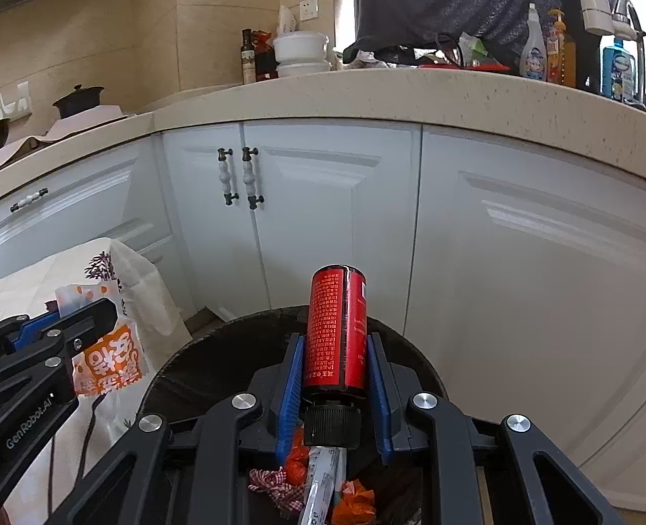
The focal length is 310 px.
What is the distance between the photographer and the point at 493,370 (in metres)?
0.39

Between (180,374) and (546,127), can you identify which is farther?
(180,374)

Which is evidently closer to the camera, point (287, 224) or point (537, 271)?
point (537, 271)

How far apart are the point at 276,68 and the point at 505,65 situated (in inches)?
27.92

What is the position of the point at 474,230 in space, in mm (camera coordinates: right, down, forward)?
(180, -39, 337)

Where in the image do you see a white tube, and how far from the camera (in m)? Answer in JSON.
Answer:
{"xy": [322, 489], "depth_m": 0.254}

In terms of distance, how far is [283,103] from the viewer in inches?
16.00

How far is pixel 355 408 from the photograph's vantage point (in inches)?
3.95

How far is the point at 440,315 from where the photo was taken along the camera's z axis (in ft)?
1.40

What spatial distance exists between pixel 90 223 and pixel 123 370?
0.76 meters

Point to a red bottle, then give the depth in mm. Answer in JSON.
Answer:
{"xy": [337, 329], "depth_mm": 110}

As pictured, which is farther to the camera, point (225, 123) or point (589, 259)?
point (225, 123)

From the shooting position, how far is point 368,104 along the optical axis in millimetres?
326

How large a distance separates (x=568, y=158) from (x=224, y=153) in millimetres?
553

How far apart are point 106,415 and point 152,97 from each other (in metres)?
1.14

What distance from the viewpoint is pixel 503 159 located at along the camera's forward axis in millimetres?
272

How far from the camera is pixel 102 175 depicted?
25.48 inches

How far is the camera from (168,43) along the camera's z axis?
2.385 ft

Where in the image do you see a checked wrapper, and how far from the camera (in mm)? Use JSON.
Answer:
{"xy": [274, 484], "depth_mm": 261}

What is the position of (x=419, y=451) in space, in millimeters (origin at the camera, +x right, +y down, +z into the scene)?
(23, 45, 62)
